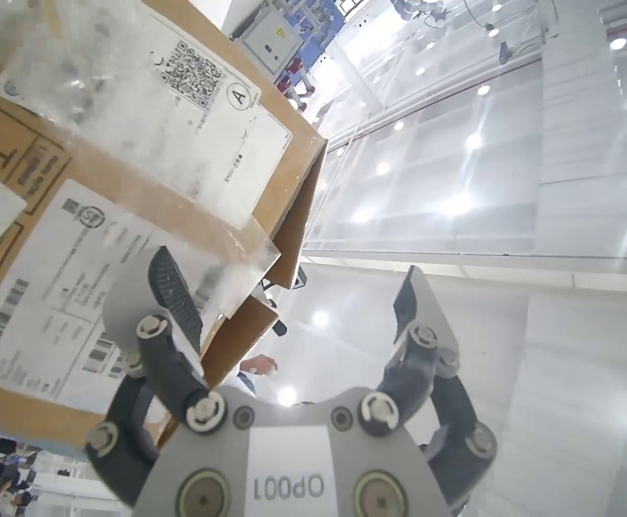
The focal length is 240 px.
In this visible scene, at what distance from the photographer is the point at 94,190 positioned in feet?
0.351

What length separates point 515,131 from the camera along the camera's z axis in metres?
5.118

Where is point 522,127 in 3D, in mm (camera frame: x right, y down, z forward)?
(5192, -2928, 5008)

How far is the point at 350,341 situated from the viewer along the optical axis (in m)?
6.673

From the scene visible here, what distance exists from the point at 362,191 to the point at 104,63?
8.265 metres

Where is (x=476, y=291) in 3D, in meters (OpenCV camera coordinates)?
(4.191, 0.861, 5.334)

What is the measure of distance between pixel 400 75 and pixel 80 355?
387.79 inches

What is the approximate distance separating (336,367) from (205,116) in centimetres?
737.9

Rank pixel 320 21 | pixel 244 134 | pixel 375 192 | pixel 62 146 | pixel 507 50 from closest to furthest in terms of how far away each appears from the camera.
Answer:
pixel 62 146 < pixel 244 134 < pixel 507 50 < pixel 320 21 < pixel 375 192

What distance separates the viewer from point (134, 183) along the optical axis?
115 millimetres

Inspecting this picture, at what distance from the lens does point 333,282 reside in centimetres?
764.3

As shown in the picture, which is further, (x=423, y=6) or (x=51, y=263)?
(x=423, y=6)

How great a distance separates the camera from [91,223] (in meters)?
0.108

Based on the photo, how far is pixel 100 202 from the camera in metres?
0.108

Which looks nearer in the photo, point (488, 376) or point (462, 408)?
point (462, 408)

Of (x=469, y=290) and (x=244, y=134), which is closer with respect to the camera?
(x=244, y=134)

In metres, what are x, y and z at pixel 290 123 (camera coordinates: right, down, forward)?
(-0.005, -0.089, 0.158)

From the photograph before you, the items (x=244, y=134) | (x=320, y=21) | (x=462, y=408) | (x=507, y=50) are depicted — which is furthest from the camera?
(x=320, y=21)

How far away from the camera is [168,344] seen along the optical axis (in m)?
0.071

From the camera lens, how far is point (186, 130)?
12.5 cm

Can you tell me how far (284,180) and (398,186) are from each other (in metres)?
7.780

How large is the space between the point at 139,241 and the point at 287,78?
5280 millimetres

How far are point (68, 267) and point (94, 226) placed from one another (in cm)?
2.2
